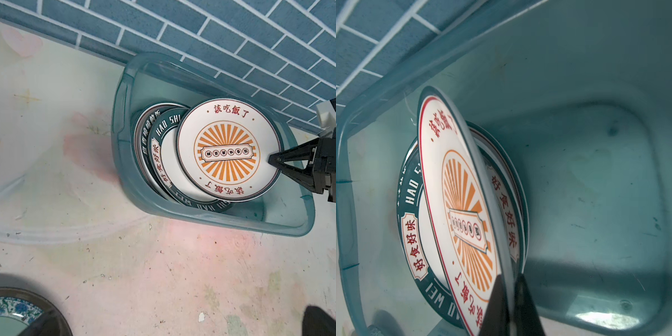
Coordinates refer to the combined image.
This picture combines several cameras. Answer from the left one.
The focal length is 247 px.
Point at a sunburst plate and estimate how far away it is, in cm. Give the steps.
Position in the image: (226, 155)
Edge pixels: (229, 98), (229, 200)
Size in pixels = 200 - 98 = 102 px
Real size ≈ 15.5 cm
Distance from the camera = focal length × real size / size in pixels = 247 × 15.5 / 102 = 37.5 cm
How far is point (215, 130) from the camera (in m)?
0.401
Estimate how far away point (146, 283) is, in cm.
32.2
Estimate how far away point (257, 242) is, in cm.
45.9
